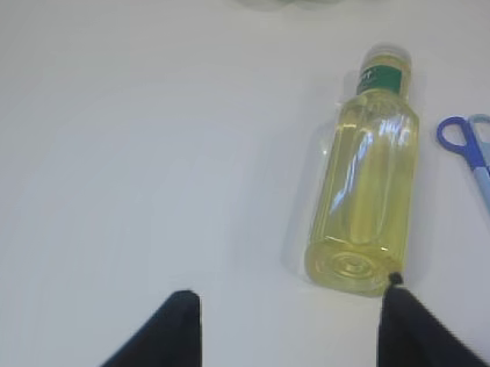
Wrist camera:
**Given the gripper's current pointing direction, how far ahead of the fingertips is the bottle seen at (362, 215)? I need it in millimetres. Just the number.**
226

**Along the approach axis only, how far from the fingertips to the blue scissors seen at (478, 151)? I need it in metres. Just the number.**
0.330

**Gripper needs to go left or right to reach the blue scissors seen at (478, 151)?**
right

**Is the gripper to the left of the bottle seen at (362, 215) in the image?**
yes

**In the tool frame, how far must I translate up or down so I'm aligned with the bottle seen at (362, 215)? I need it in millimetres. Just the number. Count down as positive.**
74

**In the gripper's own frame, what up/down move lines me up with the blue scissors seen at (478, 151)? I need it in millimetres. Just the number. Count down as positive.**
67

